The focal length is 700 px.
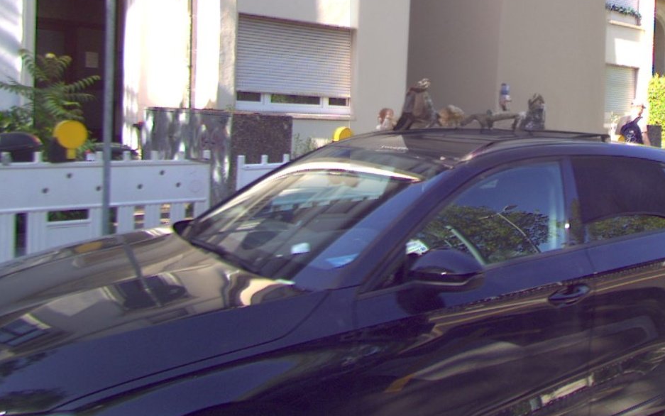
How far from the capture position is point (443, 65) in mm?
15918

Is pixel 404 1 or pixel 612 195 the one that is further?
pixel 404 1

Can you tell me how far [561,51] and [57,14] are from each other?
458 inches

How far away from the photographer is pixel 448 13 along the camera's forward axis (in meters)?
15.7

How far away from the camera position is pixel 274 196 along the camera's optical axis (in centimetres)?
362

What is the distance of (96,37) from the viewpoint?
49.2 feet

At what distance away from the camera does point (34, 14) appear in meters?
14.3

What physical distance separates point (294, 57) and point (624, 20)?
1012 centimetres

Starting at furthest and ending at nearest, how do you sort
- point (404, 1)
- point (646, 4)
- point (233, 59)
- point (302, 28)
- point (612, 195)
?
point (646, 4)
point (404, 1)
point (302, 28)
point (233, 59)
point (612, 195)

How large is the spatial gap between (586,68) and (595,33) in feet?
3.07

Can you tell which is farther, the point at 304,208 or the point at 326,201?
the point at 304,208

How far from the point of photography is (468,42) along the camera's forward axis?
1612cm

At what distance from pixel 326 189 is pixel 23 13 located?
1306cm

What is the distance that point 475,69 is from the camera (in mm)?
16830

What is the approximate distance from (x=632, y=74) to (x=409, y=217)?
17074 millimetres

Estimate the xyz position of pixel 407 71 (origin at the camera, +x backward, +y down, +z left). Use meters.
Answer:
(-15.33, -2.88, -1.66)

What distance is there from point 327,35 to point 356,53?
2.28 ft

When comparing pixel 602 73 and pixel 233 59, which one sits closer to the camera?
pixel 233 59

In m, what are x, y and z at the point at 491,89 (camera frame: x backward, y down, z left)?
(-16.80, -2.79, -3.89)

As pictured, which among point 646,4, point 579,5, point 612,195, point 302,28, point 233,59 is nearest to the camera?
point 612,195

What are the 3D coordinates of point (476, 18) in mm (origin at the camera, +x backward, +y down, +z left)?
(-16254, -4325, -3418)

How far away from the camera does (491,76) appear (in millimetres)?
16758

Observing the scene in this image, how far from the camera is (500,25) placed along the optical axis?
16515 mm
